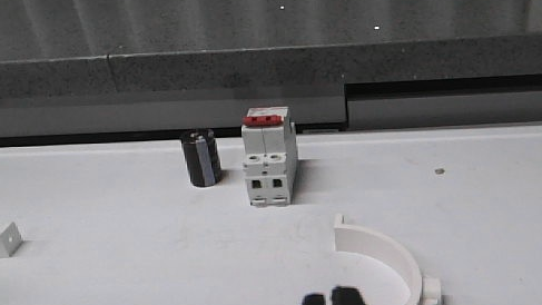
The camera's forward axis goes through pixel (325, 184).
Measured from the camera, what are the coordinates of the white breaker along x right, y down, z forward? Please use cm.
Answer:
(-4.7, -4.4, 44.7)
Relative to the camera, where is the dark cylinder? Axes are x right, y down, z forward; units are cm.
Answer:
(-11.1, -3.2, 48.5)
